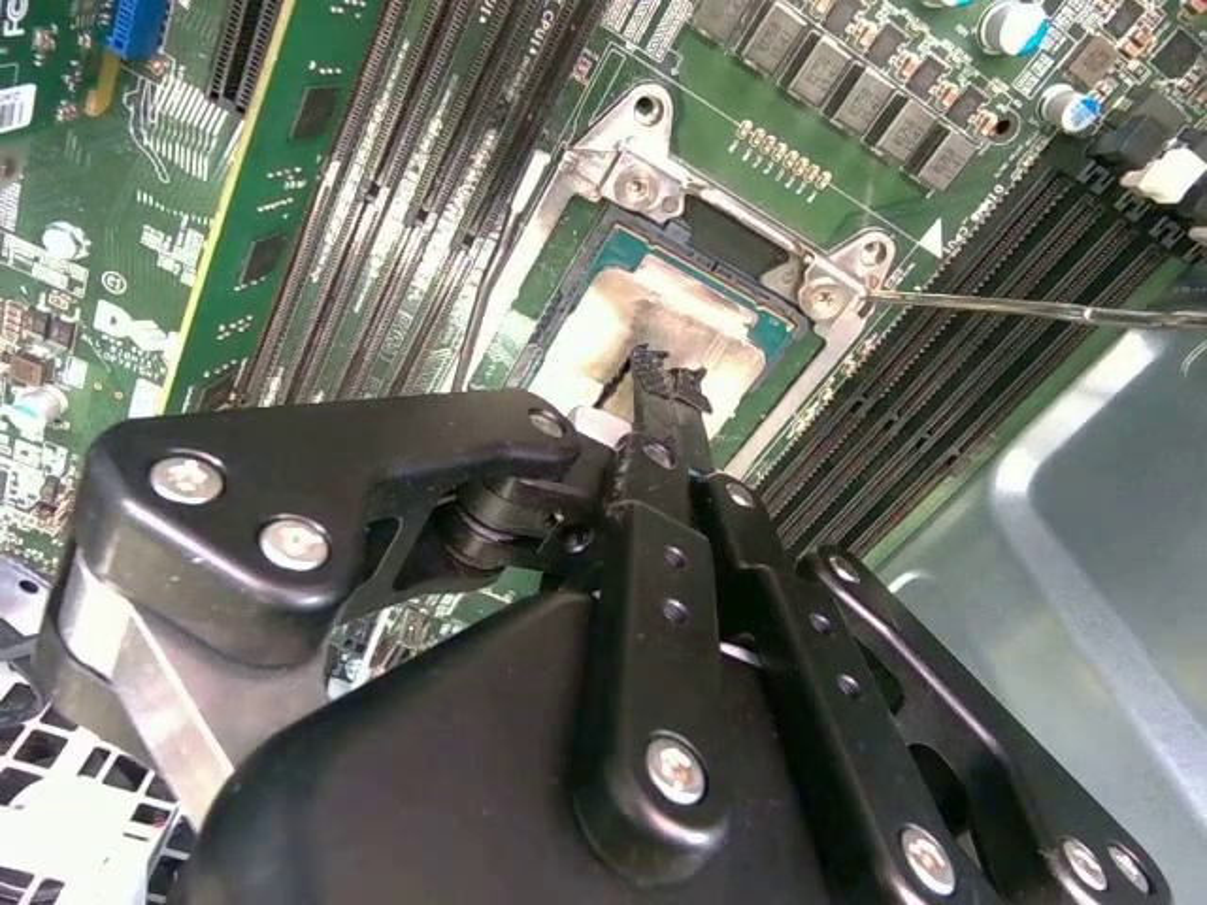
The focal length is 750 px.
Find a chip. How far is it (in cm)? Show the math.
Position in the image: (266, 249)
Opposite edges: (249, 283), (274, 234)
Size in pixels = √((274 − 249)² + (283 − 234)²) = 55 px
Physical size ≈ 1.1 cm
Distance from the camera = focal length × physical size ÷ size in pixels = 750 × 1.1 ÷ 55 = 15.0 cm
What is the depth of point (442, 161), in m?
0.146
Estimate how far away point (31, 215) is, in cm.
15.3
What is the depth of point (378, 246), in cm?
15.5
